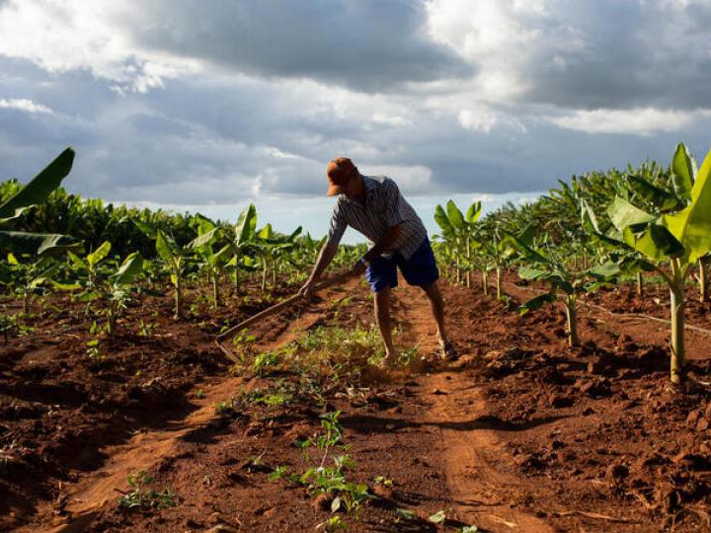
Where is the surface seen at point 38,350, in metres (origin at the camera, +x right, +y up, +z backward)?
(-3.19, -0.85, -6.47)

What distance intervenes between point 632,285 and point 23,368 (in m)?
8.60

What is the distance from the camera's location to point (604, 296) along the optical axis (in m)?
9.12

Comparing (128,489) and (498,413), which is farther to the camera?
(498,413)

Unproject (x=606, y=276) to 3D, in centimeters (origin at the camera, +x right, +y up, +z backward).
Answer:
(182, -8, -453)

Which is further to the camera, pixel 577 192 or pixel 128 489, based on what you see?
pixel 577 192

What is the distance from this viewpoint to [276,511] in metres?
2.79

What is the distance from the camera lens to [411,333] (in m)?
7.93

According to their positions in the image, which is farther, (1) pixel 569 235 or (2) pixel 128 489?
(1) pixel 569 235

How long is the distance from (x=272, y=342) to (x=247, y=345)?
354 millimetres

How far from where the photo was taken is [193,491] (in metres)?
3.12

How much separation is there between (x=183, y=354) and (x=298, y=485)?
3.60m

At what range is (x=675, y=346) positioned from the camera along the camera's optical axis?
4103 millimetres

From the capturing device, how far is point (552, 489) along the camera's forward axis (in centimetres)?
306

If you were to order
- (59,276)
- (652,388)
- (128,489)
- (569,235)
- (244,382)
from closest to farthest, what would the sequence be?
(128,489), (652,388), (244,382), (59,276), (569,235)

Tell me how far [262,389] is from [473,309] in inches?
203

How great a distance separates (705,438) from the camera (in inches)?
131

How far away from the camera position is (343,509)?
277cm

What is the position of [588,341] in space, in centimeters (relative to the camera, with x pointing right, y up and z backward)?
(224, -72, -603)

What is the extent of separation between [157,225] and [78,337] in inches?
412

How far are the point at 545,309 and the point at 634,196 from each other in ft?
6.10

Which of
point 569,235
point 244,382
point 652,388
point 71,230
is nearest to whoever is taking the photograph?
point 652,388

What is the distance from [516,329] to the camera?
7.19m
